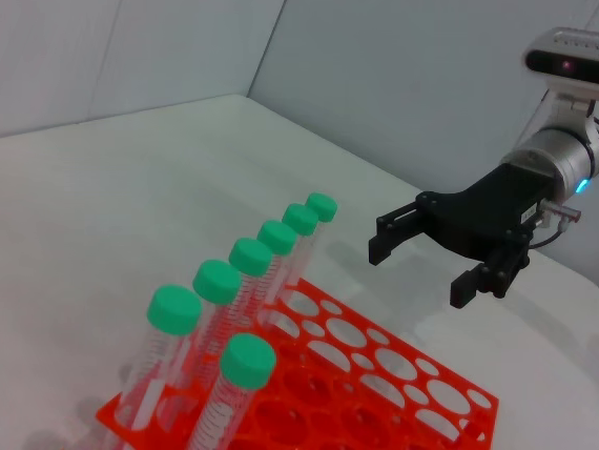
Q: How wide is the green cap at x=248, y=358, so I know how far to open the claw?
A: Best guess: 2.0 centimeters.
Q: The green cap at x=248, y=358 or the test tube rack at x=351, y=387: which one is nearer the camera?
A: The green cap is closer to the camera.
